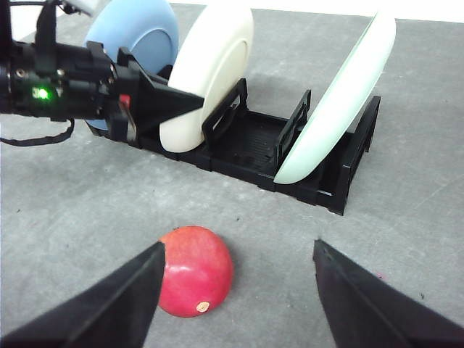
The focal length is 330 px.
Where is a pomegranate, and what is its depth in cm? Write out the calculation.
Position in the image: (199, 268)
Edge pixels: (195, 316), (197, 226)
Size in the image = sqrt((197 - 195)^2 + (316 - 226)^2) = 90 px
True size: about 7.7 cm
Distance from the camera = focal length * true size / size in the image = 330 * 7.7 / 90 = 28.2 cm
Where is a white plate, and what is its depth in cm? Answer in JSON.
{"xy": [210, 64], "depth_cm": 32.1}
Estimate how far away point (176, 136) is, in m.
0.366
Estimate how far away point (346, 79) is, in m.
0.246
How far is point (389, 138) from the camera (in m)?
0.432
